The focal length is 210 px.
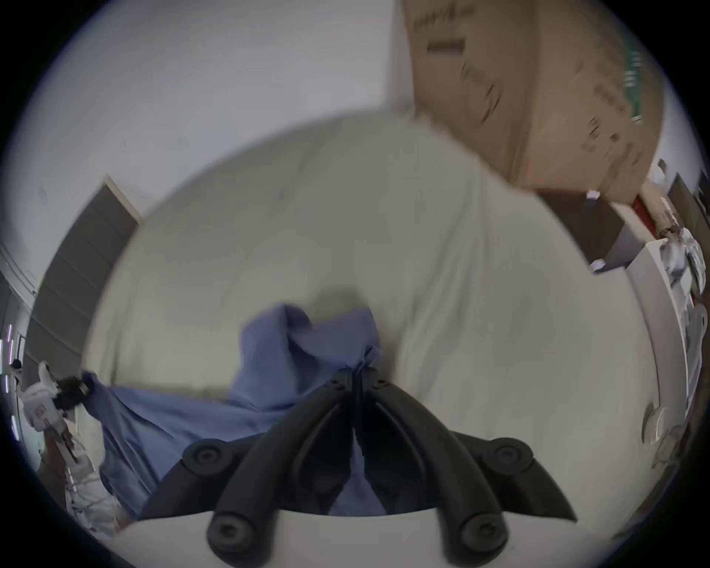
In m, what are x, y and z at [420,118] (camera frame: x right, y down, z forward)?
(0.223, -0.561, 0.546)

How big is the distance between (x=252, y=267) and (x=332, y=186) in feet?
0.66

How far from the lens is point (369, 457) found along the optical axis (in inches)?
3.17

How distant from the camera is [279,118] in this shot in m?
0.59

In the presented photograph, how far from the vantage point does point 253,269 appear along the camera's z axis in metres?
0.28

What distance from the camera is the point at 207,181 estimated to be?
63.8 centimetres

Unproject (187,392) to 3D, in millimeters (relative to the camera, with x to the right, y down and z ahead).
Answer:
(-219, 141, 193)

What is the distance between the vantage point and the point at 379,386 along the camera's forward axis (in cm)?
8.5

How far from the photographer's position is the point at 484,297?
7.62 inches

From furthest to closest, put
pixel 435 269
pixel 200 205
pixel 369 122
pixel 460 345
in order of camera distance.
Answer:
pixel 369 122
pixel 200 205
pixel 435 269
pixel 460 345

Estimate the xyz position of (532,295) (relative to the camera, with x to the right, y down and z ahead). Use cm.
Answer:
(20.0, 1.2, 18.1)

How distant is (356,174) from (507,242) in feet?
0.95

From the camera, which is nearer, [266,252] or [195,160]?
[266,252]

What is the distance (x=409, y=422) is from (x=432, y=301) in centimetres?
15.9

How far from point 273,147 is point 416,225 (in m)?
0.67

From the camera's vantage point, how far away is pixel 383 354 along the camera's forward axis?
186 mm

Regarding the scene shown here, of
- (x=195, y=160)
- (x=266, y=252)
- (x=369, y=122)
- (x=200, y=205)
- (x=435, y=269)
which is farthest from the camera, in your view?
(x=195, y=160)

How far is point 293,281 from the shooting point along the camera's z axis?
0.828 feet

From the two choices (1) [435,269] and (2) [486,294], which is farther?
(1) [435,269]

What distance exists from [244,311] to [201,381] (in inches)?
4.35

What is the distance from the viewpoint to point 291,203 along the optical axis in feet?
1.16

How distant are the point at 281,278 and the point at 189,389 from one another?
0.20 m

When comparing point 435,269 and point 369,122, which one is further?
point 369,122
